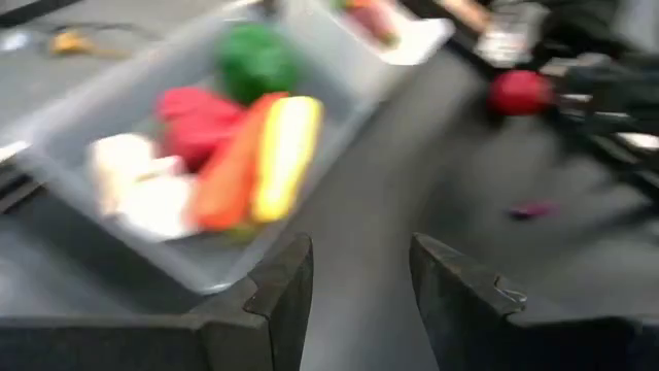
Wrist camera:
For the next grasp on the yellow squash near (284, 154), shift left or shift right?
Left.
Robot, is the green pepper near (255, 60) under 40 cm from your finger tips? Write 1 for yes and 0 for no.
1
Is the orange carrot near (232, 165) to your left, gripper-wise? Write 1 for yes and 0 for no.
1
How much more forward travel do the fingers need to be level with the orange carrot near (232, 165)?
165 mm.
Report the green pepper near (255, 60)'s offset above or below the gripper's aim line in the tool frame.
62 mm up.
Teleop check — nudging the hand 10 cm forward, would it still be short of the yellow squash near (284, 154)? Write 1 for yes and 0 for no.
1
